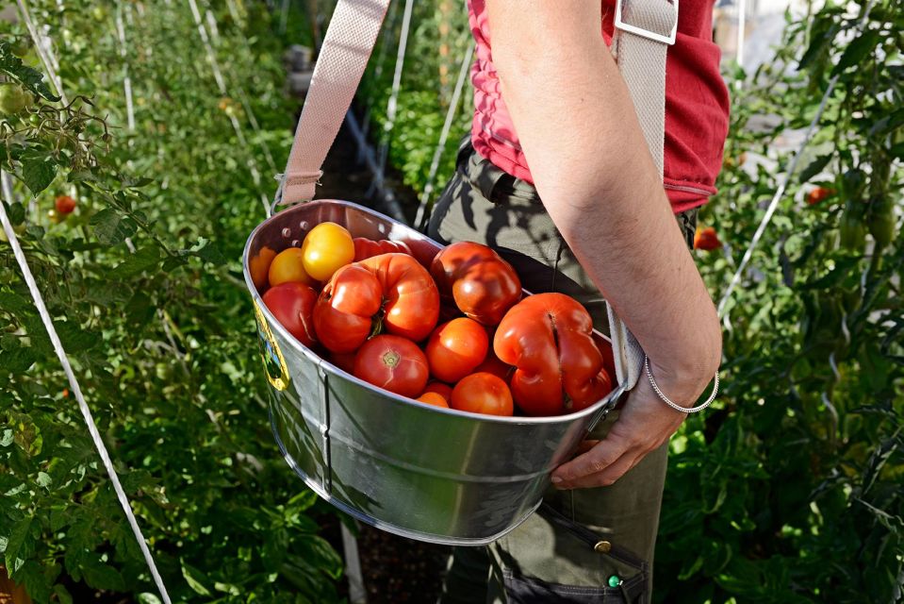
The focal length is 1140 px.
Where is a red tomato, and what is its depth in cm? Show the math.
Position in the image: (376, 302)
Edges: (314, 320), (435, 286)
Size in the image = sqrt((435 - 314)^2 + (320 - 286)^2) = 126 px
True size ≈ 11.6 cm
Distance from the camera = focal length * true size / size in the image = 1140 * 11.6 / 126 = 105.0 cm
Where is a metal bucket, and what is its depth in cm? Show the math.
Position in the image: (396, 429)
Edges: (243, 262), (515, 526)
Size in the image = sqrt((515 - 243)^2 + (526 - 262)^2) = 379 px
True size ≈ 33.8 cm
Distance from the camera = focal length * true size / size in the image = 1140 * 33.8 / 379 = 101.7 cm
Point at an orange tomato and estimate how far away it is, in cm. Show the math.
Position in the image: (456, 349)
Edges: (433, 376), (480, 324)
Size in the image = sqrt((480 - 433)^2 + (376 - 324)^2) = 70 px
True size ≈ 6.4 cm
Distance from the camera = focal length * true size / size in the image = 1140 * 6.4 / 70 = 104.2 cm
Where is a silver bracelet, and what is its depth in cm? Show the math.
Position in the image: (670, 401)
Edges: (647, 377), (711, 402)
Size in the image = sqrt((711 - 647)^2 + (402 - 377)^2) = 69 px
True size ≈ 6.2 cm
Distance from the camera = focal length * true size / size in the image = 1140 * 6.2 / 69 = 102.4 cm
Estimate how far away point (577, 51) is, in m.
0.87
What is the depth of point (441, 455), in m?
0.97
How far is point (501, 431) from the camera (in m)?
0.94
